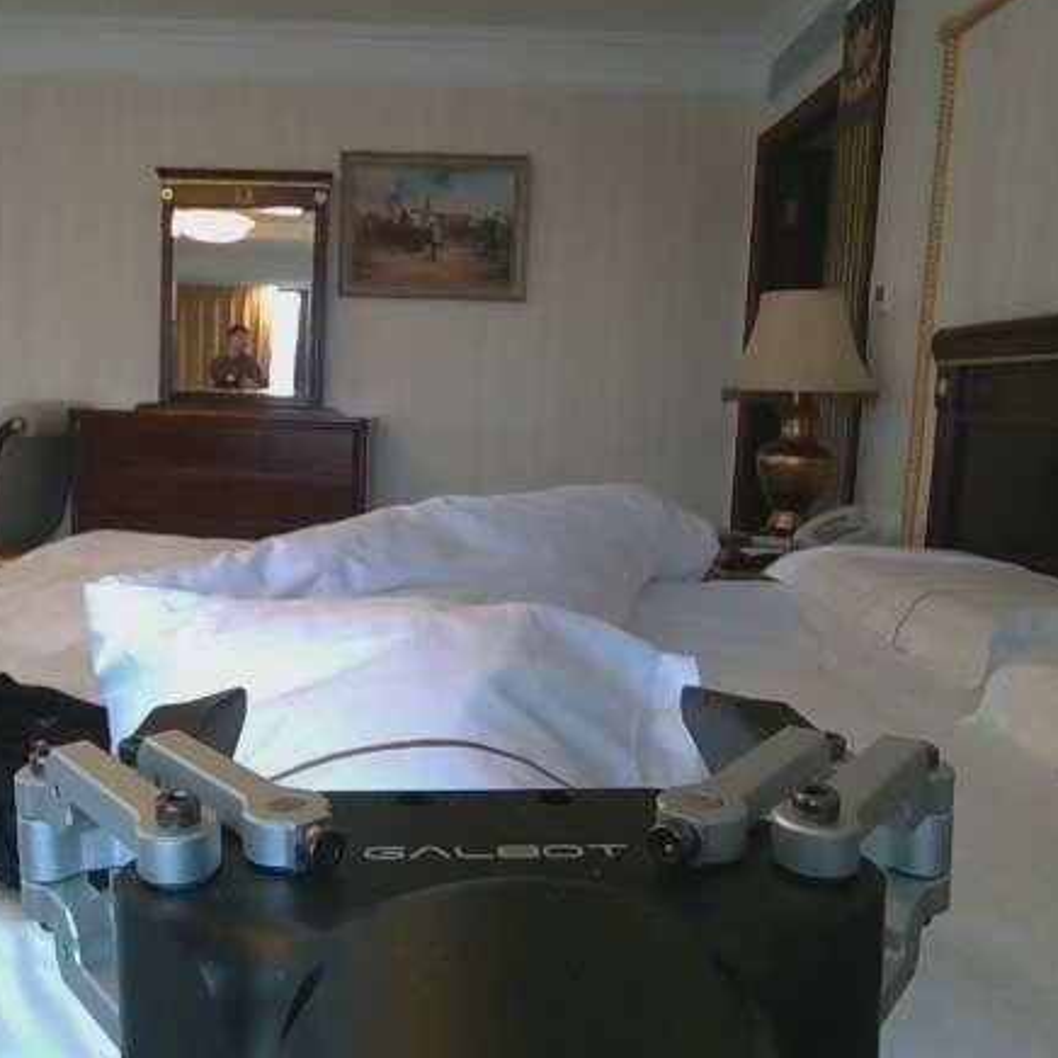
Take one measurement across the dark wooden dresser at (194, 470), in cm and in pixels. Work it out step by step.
True size ≈ 108.5 cm
Opposite edges: (74, 467), (368, 476)
Apparent size = sqrt((368 - 74)^2 + (476 - 467)^2) = 294 px
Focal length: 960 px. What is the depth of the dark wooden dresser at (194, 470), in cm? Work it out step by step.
Distance = focal length * true size / apparent size = 960 * 108.5 / 294 = 354.3 cm
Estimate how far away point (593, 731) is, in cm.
62.5
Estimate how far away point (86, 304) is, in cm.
388.5
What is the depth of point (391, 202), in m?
3.816
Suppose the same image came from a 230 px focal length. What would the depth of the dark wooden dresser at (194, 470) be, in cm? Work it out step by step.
Distance = focal length * true size / apparent size = 230 * 108.5 / 294 = 84.9 cm
